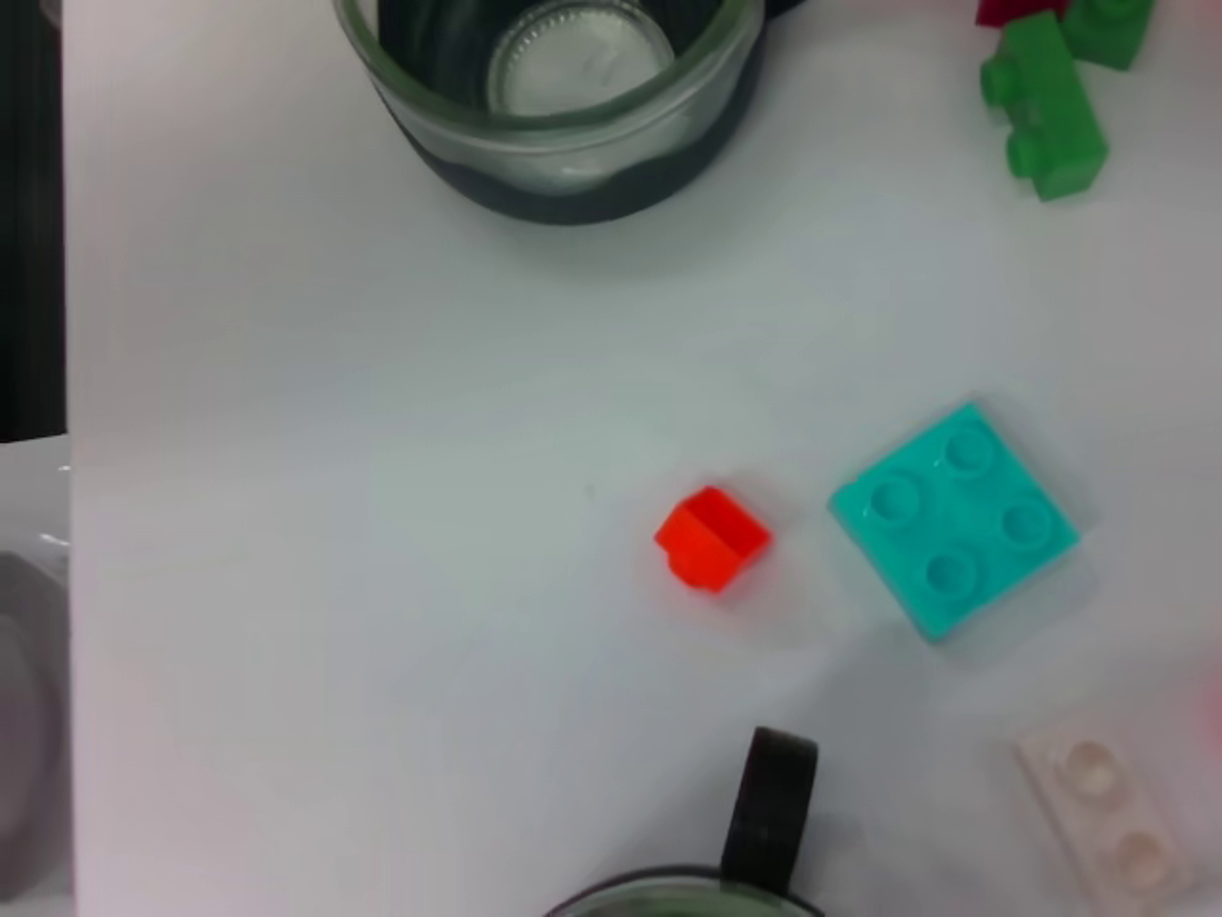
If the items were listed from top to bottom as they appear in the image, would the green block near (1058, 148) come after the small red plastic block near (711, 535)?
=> no
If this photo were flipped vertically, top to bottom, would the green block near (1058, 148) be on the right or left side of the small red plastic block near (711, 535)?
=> right
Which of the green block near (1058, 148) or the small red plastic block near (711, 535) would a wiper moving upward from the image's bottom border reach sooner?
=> the small red plastic block
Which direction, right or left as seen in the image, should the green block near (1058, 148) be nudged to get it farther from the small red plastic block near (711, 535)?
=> right
